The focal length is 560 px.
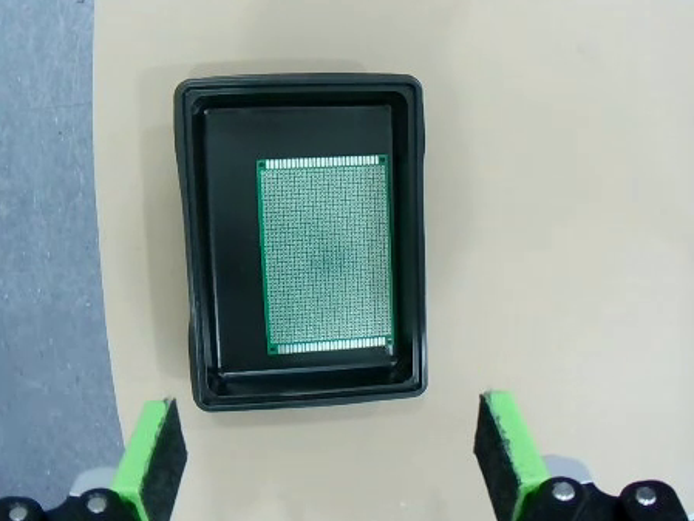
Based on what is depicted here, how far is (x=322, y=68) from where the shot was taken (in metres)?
0.326

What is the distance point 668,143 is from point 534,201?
0.132m

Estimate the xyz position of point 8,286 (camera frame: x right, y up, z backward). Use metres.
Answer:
(-0.775, -0.068, -1.117)

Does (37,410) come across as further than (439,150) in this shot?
Yes

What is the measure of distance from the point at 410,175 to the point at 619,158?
0.170 m

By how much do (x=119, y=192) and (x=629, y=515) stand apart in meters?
0.310

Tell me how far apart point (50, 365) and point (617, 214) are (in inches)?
47.90

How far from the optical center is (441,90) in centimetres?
33.9

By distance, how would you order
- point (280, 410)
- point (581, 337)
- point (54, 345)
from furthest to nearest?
point (54, 345)
point (581, 337)
point (280, 410)

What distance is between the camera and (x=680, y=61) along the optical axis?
366 mm

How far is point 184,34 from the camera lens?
0.309 m

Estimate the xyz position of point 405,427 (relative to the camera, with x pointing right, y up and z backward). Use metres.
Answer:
(0.040, -0.113, -0.365)

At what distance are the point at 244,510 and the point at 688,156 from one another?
0.423 metres

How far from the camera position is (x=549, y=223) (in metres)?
0.363

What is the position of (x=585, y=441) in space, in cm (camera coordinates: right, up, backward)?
(18.5, -14.2, -39.3)

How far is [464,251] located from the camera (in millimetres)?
355

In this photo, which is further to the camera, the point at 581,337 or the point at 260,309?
the point at 581,337

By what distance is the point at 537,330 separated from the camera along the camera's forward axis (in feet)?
1.221

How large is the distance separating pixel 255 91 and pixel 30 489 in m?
1.360

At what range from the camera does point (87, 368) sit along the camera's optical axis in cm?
117.3

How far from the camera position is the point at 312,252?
1.105 feet

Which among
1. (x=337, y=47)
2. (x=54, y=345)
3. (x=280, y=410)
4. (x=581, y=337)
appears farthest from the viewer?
(x=54, y=345)
